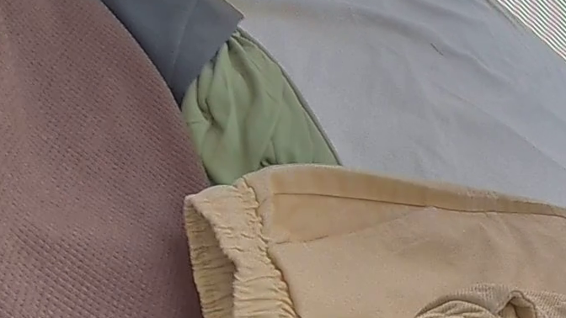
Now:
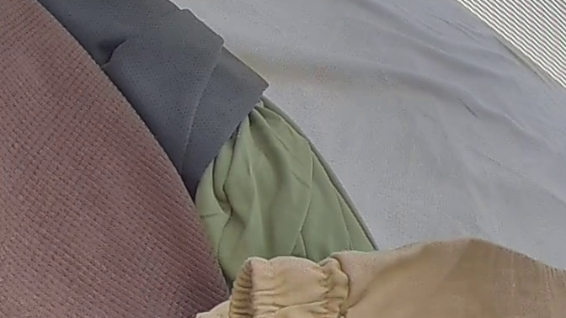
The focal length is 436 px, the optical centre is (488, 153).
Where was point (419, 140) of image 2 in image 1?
[384, 73]
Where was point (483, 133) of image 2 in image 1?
[448, 70]
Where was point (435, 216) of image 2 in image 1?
[395, 140]
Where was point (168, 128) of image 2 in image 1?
[159, 50]
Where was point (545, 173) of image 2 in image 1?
[507, 111]
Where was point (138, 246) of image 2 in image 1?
[136, 144]
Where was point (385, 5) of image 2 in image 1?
out of view
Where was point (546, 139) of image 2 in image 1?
[512, 80]
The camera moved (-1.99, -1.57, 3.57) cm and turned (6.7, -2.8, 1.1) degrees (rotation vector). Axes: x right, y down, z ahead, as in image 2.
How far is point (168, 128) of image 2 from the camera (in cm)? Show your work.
In image 1: (159, 50)
Lens distortion: too large to triangulate
Estimated depth ≈ 15.7 cm
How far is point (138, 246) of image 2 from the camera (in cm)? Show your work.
In image 1: (136, 144)
Lens distortion: too large to triangulate
Estimated depth ≈ 12.8 cm
